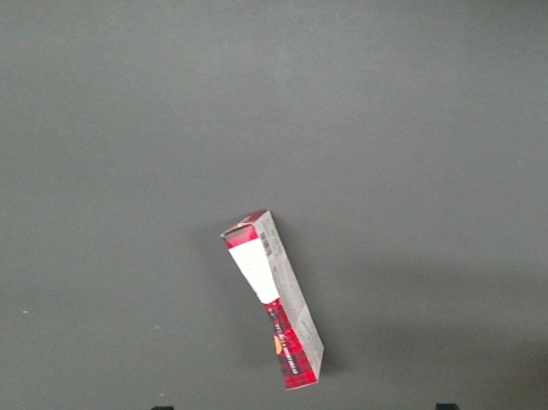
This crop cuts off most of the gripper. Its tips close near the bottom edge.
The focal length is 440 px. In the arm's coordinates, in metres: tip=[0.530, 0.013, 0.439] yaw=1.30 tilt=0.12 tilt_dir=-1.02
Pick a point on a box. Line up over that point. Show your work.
Box: pixel (254, 244)
Where the gripper would land: (349, 224)
Offset right in the picture ≈ -0.104 m
Offset up in the picture ≈ -0.006 m
Picture right, in the arm's axes = (cos(yaw), sin(yaw)) = (cos(1.30), sin(1.30)) = (0.267, 0.964)
Picture up, in the arm's axes = (-sin(yaw), cos(yaw)) = (-0.964, 0.267)
Move = offset right × picture right + offset up × picture up = -0.104 × (0.267, 0.964) + (-0.006) × (-0.964, 0.267) = (-0.022, -0.102) m
Goal = tip + move = (0.530, 0.013) + (-0.022, -0.102) = (0.508, -0.089) m
Distance to move = √((-0.022)² + (-0.102)²) = 0.104 m
Lined up before moving (within 0.02 m)? 0.104 ≥ 0.02, so no
